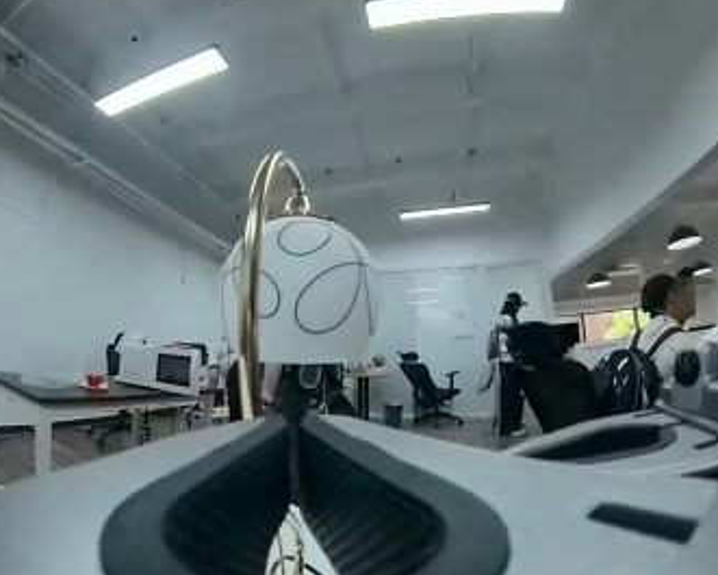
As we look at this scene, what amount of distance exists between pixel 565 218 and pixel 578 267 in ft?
2.720

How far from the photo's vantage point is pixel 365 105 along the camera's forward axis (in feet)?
11.384

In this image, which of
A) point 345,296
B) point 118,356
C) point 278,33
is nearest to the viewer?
point 345,296

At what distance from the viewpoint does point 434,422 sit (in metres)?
4.639

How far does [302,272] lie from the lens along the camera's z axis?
8.23 inches

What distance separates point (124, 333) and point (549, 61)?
5485 millimetres

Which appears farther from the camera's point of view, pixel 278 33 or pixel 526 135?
pixel 526 135

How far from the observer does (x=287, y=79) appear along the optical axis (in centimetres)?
293.9

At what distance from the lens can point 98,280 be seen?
3043mm

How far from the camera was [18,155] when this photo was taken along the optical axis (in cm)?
197.1

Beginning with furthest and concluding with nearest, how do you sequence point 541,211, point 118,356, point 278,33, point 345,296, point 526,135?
1. point 541,211
2. point 526,135
3. point 118,356
4. point 278,33
5. point 345,296

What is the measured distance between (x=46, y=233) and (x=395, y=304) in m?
4.905

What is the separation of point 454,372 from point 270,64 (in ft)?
15.430

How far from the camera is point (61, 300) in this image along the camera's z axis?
8.415ft

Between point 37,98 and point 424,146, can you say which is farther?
point 424,146

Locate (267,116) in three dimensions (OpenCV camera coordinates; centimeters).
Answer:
(-103.1, -204.0, 346.5)

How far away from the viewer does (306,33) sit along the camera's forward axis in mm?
2419

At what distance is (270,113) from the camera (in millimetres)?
3429

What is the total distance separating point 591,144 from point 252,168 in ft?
15.273

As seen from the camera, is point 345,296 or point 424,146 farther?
point 424,146

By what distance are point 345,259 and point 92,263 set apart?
4064 mm

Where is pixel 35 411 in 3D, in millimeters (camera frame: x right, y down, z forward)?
(-1276, 540, 903)

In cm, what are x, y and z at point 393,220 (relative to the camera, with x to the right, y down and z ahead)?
(62.6, -117.8, 573.9)
